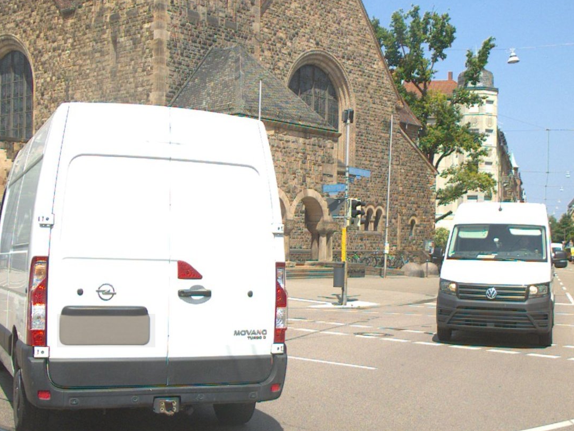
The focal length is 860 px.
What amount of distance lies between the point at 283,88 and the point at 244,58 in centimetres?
229

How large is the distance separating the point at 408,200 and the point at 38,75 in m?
27.7

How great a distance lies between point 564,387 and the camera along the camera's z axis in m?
10.0

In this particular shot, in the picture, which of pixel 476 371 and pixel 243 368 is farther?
pixel 476 371

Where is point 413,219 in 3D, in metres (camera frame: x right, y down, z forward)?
(9.25, 0.32, 63.14)

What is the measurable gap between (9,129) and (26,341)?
46.4m

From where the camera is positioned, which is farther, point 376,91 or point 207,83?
point 376,91

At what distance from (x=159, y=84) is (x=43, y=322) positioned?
36.1m

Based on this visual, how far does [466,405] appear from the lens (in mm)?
8779

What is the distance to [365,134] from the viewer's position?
56707mm

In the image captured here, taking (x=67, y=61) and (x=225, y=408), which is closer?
(x=225, y=408)

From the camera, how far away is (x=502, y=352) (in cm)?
1344

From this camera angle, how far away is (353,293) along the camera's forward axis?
30056mm

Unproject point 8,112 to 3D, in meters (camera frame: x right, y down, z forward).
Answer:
(-16.61, -5.87, 51.00)

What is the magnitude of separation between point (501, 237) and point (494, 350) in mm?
3886

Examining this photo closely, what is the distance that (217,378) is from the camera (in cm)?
614

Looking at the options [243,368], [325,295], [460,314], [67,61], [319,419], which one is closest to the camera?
[243,368]

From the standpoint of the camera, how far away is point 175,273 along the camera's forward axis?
621 centimetres

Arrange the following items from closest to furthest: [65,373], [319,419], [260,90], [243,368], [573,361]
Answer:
1. [65,373]
2. [243,368]
3. [319,419]
4. [573,361]
5. [260,90]

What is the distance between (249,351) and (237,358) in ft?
0.39

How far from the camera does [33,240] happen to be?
245 inches

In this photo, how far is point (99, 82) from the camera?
144 ft

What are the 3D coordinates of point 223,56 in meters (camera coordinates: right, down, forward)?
(-3.17, -7.48, 42.62)
